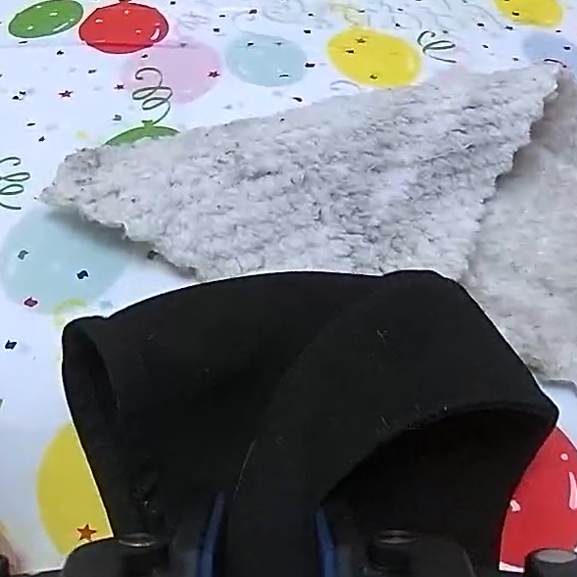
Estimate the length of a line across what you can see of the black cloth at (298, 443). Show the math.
Real size ≈ 10.3 cm
Opposite edges: (105, 507), (527, 369)
Size in the image = √((527 − 105)² + (507 − 369)²) = 444 px
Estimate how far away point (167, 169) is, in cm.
22.1
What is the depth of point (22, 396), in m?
0.19
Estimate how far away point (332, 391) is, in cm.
15.1
